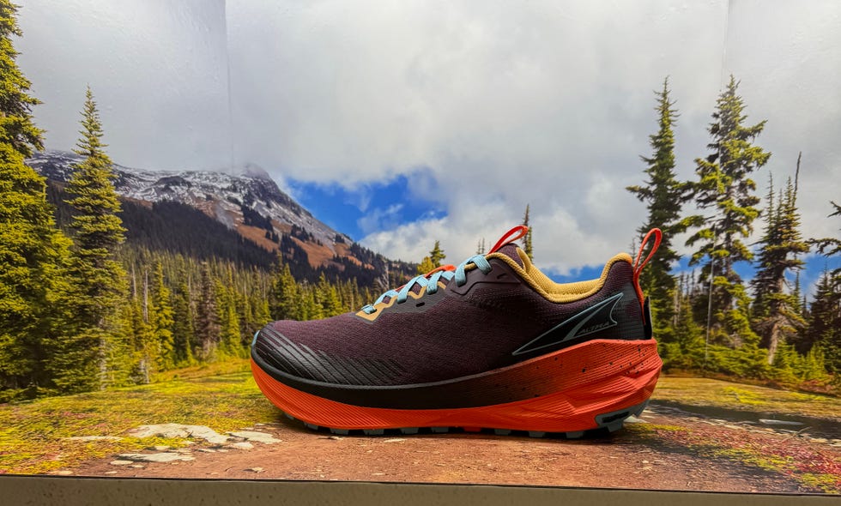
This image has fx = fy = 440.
How long is the shoe upper at <457, 325> at its longest point?
a) 59.9 centimeters
b) 28.7 centimeters
Answer: b) 28.7 centimeters
What's the actual width across the trail running shoe at <471, 353>?
a) 8.0 centimeters
b) 12.2 centimeters
c) 5.3 centimeters
d) 18.5 centimeters
Answer: b) 12.2 centimeters
How much length does the trail running shoe at <471, 353> have?
a) 7.8 centimeters
b) 18.6 centimeters
c) 28.7 centimeters
d) 12.0 centimeters
Answer: c) 28.7 centimeters
